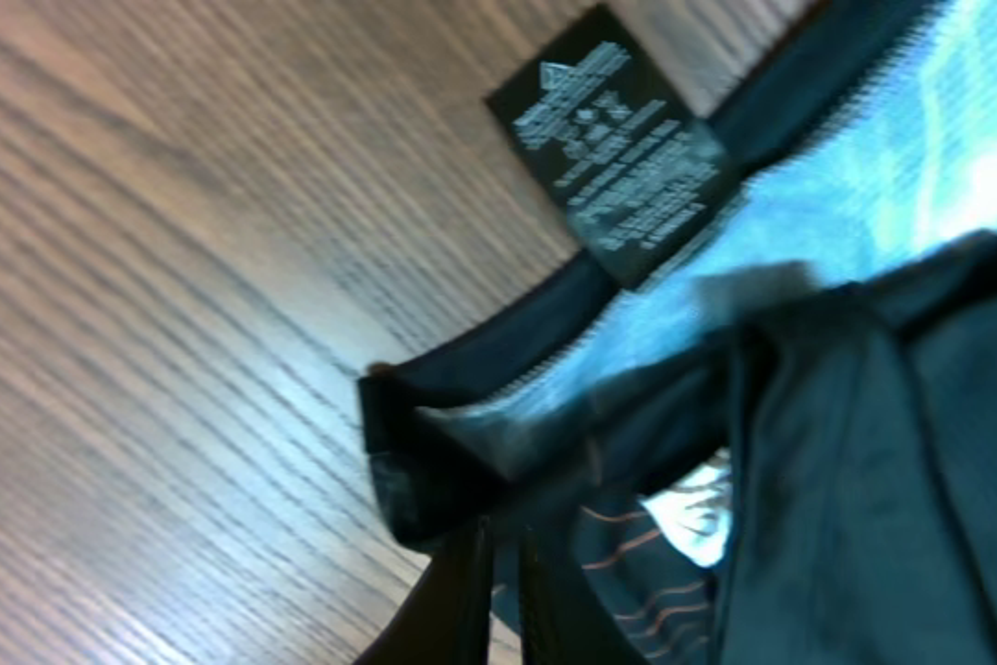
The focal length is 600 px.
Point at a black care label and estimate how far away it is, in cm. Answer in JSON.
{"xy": [624, 156], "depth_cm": 12.3}
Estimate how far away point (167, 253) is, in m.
0.138
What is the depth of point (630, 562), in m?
0.147
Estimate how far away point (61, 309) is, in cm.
14.4
